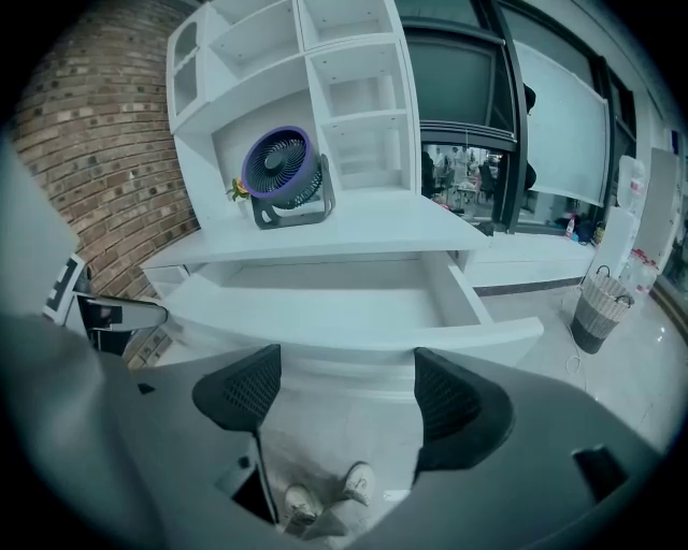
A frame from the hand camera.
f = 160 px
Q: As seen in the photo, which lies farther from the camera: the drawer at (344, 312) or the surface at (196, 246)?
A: the surface at (196, 246)
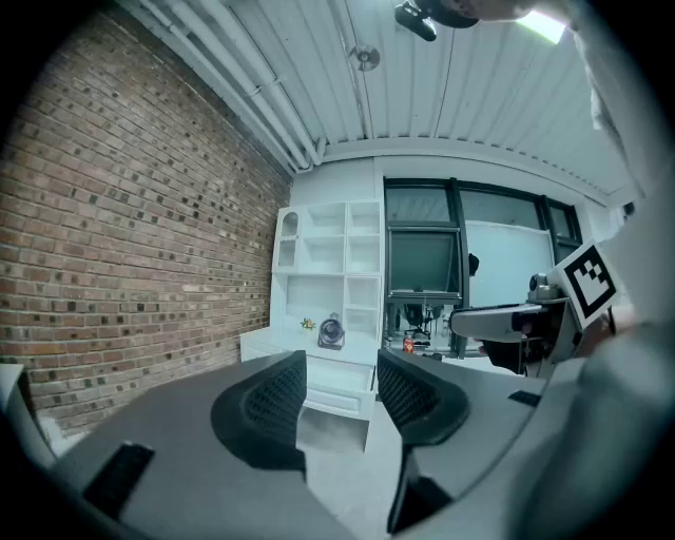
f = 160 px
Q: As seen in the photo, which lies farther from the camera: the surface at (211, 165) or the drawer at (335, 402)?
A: the surface at (211, 165)
